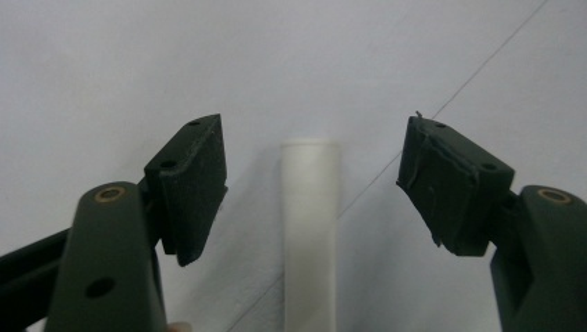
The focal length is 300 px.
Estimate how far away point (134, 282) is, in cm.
5.2
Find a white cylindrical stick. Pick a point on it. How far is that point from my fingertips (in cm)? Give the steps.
Where the fingertips would meet: at (306, 152), depth ≈ 10.8 cm
White cylindrical stick: at (312, 228), depth ≈ 11.4 cm
Ahead = object depth - fingertip depth = 11.4 - 10.8 = 0.6 cm
Right of the fingertips ≈ 0.2 cm
Down from the fingertips ≈ 2.8 cm
Distance = √(ahead² + right² + down²) = √(0.6² + 0.2² + 2.8²) = 2.9 cm
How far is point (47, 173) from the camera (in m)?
0.144
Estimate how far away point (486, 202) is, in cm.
7.6
